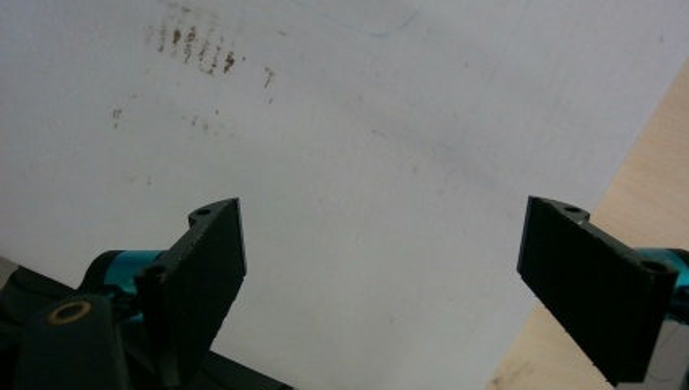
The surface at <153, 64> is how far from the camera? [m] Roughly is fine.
0.28 m.
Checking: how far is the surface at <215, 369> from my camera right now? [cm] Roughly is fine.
32 cm.
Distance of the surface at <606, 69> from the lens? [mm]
266 mm.
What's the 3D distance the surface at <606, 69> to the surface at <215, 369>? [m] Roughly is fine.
0.41 m.
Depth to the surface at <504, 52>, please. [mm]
267 mm.
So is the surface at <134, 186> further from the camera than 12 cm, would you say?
Yes.
